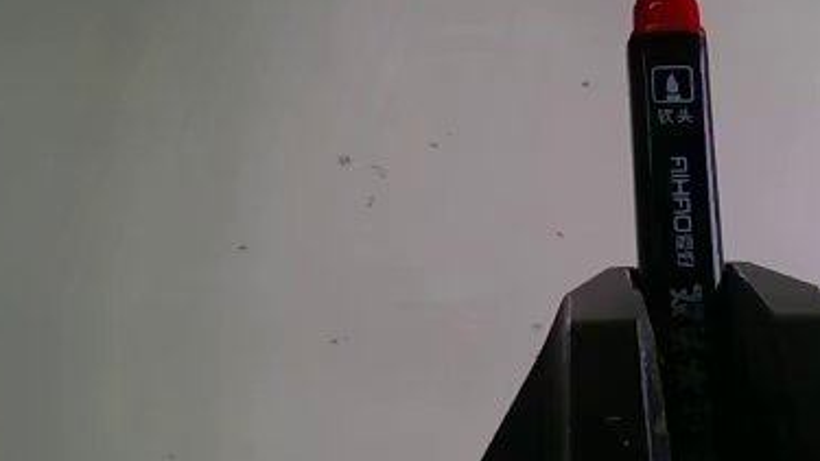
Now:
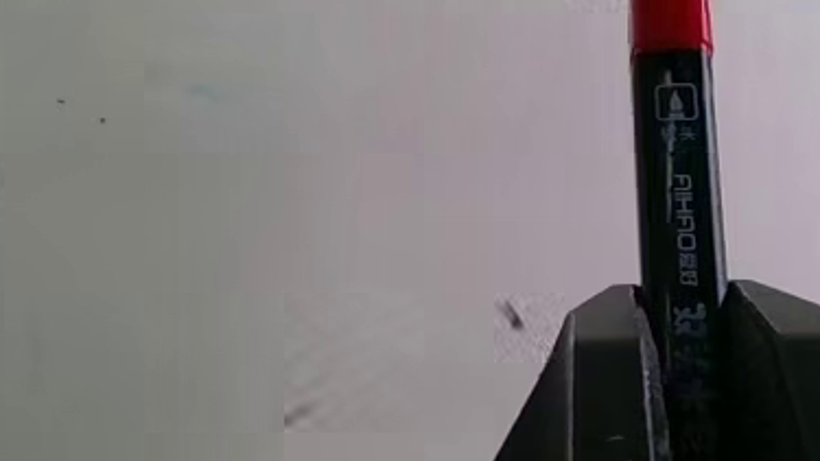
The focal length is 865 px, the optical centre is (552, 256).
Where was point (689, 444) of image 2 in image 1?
on the gripper
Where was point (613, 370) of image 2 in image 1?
on the gripper
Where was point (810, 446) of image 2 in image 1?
on the gripper
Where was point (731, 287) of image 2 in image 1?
on the gripper
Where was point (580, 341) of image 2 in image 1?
on the gripper
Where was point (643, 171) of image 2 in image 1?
on the gripper
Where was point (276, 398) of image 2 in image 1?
out of view
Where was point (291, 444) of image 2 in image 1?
out of view
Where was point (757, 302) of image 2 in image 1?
on the gripper
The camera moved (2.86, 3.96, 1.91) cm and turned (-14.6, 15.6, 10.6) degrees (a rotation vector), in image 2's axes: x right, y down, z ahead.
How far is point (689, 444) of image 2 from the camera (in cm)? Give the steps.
Same point in image 1: it moves with the camera, so can't triangulate
Depth ≈ 8.2 cm
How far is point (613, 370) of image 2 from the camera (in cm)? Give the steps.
Same point in image 1: it moves with the camera, so can't triangulate
Depth ≈ 7.3 cm
